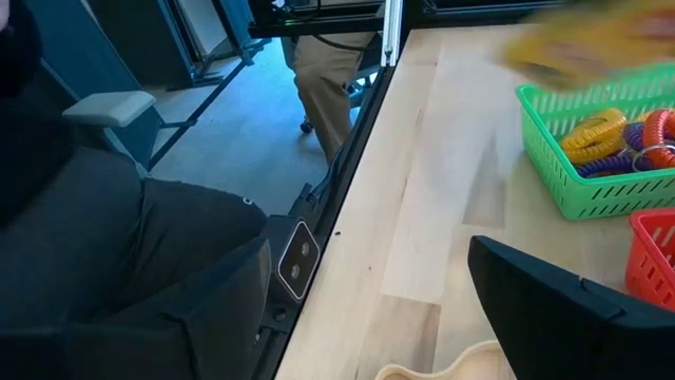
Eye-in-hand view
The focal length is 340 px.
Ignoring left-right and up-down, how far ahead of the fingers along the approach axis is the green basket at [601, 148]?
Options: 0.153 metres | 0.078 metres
0.153 metres
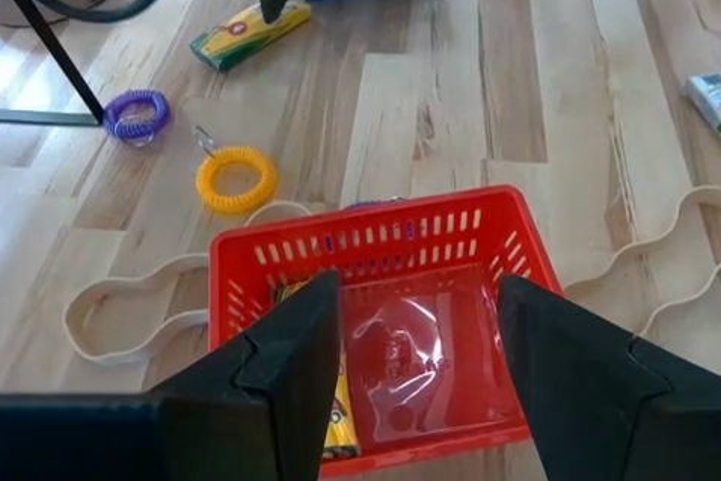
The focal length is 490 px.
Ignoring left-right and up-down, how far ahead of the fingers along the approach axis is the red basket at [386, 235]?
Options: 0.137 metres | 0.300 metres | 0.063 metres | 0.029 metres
0.137 metres
